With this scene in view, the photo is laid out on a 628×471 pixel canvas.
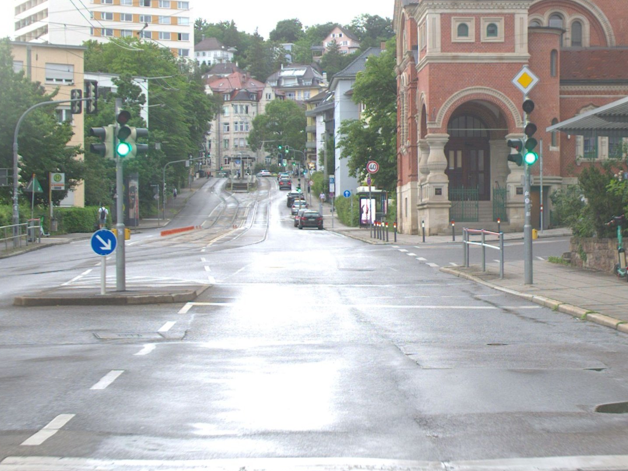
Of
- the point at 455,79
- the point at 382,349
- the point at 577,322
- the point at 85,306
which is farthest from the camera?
the point at 455,79

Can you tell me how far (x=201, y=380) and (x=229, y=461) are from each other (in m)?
4.26

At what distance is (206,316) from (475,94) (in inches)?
1885

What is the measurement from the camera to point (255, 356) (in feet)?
50.1

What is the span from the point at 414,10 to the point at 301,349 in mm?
65187

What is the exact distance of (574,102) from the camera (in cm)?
7097

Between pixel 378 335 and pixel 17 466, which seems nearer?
pixel 17 466

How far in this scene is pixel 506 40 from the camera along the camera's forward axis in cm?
6688

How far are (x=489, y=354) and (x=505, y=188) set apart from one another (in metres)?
56.1

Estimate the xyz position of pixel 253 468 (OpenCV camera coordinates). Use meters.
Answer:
(-0.35, 1.33, 8.59)

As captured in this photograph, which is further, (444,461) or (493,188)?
(493,188)

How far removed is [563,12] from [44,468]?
69.2 metres

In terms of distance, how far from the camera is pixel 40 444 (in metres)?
9.30

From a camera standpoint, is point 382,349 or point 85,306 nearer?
point 382,349

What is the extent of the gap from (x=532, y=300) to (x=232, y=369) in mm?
12056

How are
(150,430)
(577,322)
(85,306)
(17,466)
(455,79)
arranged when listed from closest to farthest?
1. (17,466)
2. (150,430)
3. (577,322)
4. (85,306)
5. (455,79)

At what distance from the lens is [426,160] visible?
75.0 metres

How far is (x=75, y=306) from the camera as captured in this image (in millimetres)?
22901

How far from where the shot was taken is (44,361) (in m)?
14.8

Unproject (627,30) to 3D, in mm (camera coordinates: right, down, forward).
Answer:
(15759, -10230, 75130)

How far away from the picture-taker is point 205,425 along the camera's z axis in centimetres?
1040

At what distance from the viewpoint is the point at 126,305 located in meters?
23.0

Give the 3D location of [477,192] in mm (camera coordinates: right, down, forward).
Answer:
(7790, -2008, 71046)
